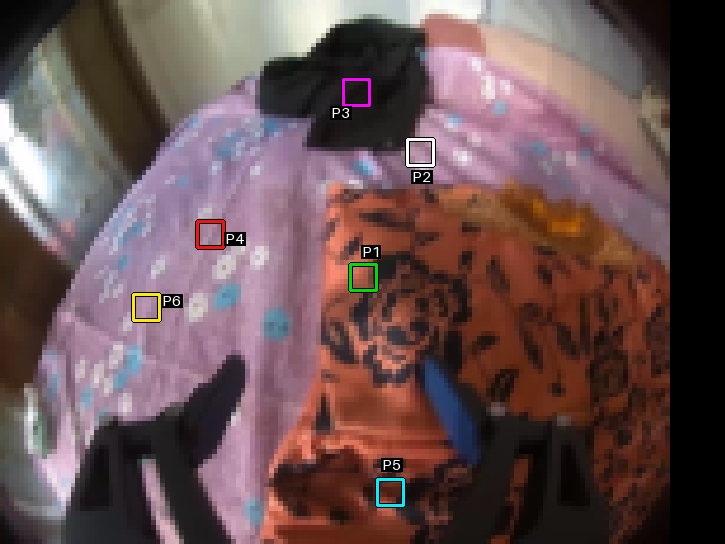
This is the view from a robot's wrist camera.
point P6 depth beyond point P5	10 centimetres.
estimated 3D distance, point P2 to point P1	23 centimetres.
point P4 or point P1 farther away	Point P4.
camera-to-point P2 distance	28 centimetres.
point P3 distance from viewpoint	29 centimetres.
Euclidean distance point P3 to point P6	38 centimetres.
